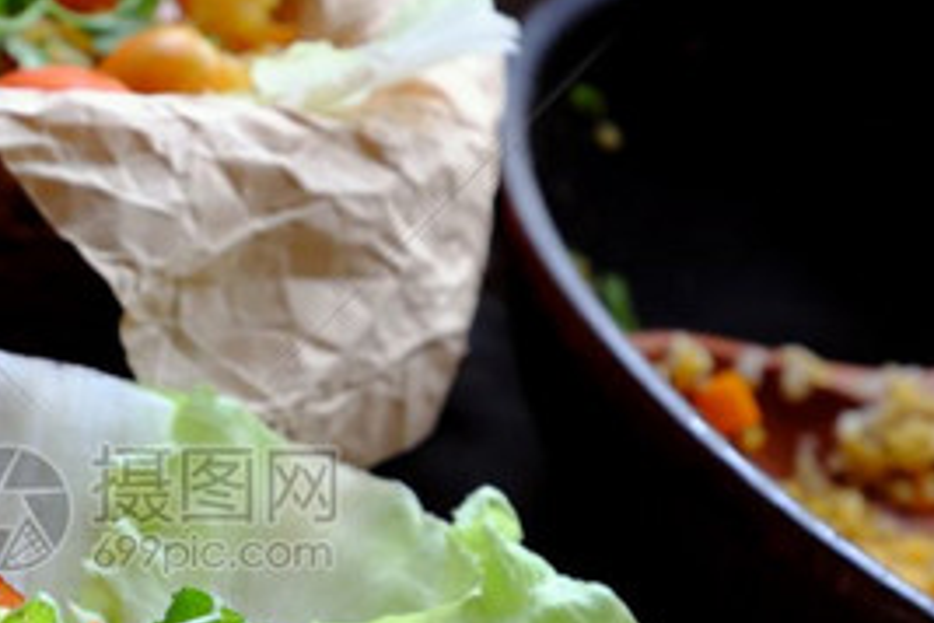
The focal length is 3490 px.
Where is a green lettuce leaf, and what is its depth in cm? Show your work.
Position in the image: (386, 50)
Opposite edges: (257, 96), (498, 12)
Span in the image = √((498 - 257)² + (96 - 12)²) = 255 px
True span ≈ 5.3 cm
Depth = focal length × true span / span in the image = 3490 × 5.3 / 255 = 72.5 cm
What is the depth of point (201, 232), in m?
0.664
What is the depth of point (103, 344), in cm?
67.3
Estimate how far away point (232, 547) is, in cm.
63.8
